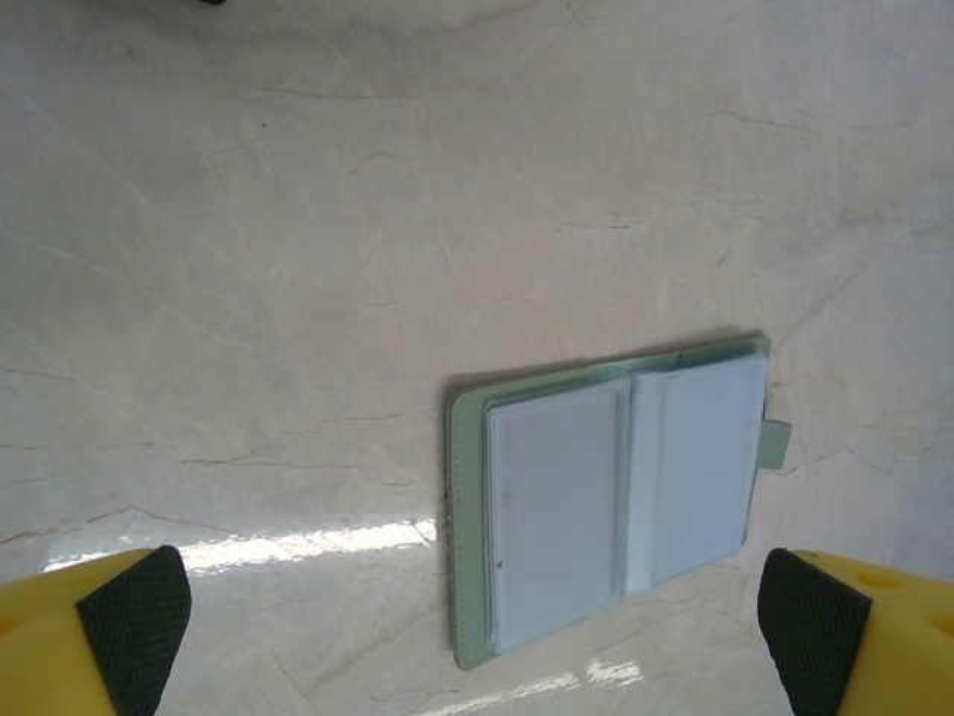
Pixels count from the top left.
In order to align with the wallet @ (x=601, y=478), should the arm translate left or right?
Right.

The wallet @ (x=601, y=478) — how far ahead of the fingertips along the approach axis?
10.7 centimeters.

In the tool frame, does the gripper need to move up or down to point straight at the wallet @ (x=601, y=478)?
Down.

